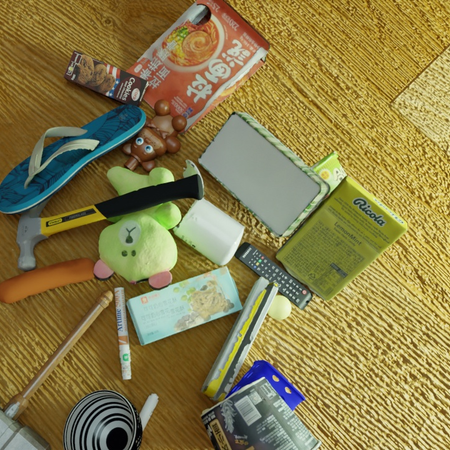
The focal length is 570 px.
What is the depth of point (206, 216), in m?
0.911
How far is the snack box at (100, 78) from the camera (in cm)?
101.8
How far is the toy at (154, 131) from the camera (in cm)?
98.8
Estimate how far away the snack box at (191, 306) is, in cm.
92.3
